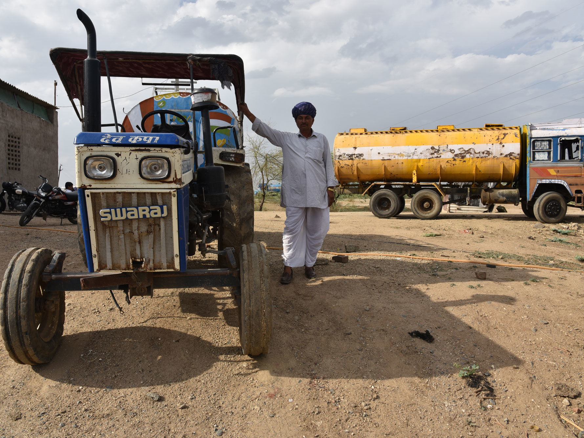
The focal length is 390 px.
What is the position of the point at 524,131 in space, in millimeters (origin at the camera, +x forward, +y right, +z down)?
(11779, 6835, -2584)

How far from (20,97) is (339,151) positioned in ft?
35.5

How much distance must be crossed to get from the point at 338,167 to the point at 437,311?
32.0 feet

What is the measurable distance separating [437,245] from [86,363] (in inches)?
216

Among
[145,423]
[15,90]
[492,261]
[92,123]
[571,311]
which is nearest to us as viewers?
[145,423]

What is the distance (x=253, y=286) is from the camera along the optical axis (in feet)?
8.34

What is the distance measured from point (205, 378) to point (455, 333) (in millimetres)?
1957

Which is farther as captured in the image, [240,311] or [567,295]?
[567,295]

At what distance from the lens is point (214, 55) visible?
172 inches

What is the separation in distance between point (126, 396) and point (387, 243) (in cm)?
498

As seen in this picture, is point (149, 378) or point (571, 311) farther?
point (571, 311)

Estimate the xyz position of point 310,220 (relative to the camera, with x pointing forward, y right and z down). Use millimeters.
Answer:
(4344, 204, 15)

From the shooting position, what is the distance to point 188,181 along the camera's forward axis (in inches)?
105

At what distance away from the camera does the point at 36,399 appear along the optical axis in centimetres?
231

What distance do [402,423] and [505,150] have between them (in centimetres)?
1117

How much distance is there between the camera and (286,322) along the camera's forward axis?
10.8 feet

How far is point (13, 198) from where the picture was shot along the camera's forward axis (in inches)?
401

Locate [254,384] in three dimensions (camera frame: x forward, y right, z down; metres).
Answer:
(2.52, -0.24, 1.07)

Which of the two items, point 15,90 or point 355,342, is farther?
point 15,90

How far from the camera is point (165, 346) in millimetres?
2871

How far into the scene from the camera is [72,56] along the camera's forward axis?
4.20 metres

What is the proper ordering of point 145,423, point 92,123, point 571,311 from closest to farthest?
point 145,423 → point 92,123 → point 571,311

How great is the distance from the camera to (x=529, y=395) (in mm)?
2510
